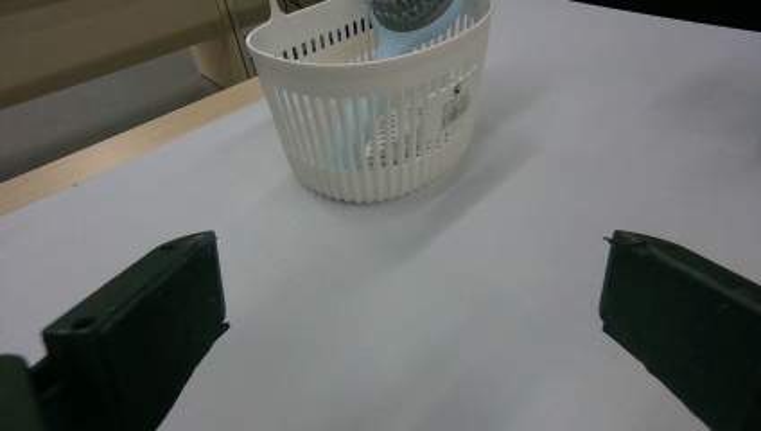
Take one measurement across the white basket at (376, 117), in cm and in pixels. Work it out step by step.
Physical size ≈ 13.3 cm
Opposite edges: (268, 101), (476, 101)
Apparent size = 476 − 268 = 208 px
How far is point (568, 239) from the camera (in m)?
0.238
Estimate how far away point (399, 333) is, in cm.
20.0
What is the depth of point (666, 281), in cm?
7.2
